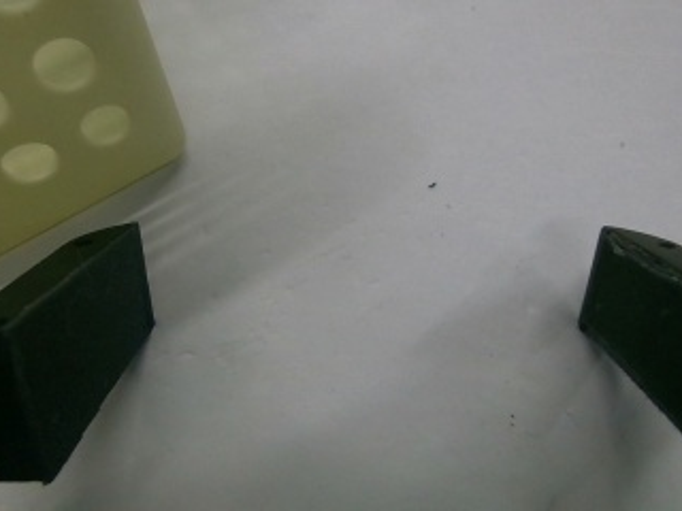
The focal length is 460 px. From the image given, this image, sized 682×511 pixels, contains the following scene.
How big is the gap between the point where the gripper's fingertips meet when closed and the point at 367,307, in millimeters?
16

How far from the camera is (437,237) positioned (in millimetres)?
105

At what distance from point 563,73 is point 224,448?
0.417 ft

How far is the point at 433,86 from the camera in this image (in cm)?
12.4

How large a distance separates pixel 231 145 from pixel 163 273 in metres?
0.04

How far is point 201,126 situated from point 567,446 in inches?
4.28

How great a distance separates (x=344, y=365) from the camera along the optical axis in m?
0.09

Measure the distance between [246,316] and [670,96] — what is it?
0.413ft

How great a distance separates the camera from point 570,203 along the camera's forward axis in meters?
0.11

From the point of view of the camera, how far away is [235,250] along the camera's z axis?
4.08 inches

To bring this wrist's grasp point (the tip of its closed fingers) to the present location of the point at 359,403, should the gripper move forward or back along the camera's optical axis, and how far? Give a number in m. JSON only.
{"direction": "back", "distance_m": 0.021}

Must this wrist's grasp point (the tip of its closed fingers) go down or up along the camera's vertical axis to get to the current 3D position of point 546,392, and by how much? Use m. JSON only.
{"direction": "down", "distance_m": 0.025}

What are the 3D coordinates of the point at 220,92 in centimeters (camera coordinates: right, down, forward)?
(-3.2, -4.3, 12.2)

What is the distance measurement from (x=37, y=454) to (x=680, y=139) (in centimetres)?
15.1

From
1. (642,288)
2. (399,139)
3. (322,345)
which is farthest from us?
(399,139)

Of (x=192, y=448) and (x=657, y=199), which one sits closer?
(x=192, y=448)

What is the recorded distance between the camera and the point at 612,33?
0.14 metres

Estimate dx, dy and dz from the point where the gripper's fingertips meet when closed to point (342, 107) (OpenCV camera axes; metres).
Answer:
(-0.009, -0.041, 0.009)

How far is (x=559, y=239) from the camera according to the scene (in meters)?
0.11

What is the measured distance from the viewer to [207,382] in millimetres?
92

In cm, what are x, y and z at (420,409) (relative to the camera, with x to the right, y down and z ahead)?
(1.6, 3.0, 9.0)

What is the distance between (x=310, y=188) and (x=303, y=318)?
32 millimetres

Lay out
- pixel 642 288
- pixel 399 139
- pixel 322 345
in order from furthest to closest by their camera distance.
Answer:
pixel 399 139 → pixel 322 345 → pixel 642 288

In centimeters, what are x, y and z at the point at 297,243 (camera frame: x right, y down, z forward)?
(-1.0, -0.3, 10.4)

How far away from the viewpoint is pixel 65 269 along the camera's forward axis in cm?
6.9

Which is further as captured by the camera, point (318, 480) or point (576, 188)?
point (576, 188)
